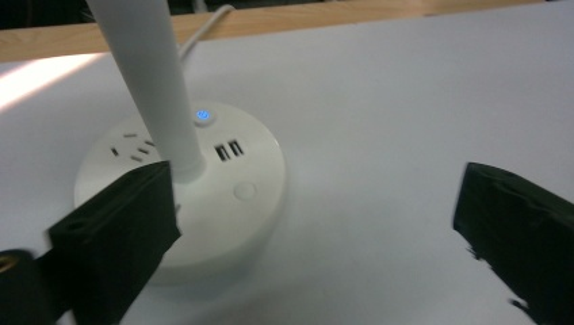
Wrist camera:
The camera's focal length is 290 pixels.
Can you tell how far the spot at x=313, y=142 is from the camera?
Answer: Close to 0.229 m.
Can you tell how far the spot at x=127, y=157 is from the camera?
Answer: Close to 0.170 m.
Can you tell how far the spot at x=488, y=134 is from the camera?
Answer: Close to 0.250 m.
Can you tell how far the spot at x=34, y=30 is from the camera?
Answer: Close to 0.325 m.
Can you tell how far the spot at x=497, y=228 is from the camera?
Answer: Close to 0.073 m.
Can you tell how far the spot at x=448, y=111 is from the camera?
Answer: Close to 0.264 m.
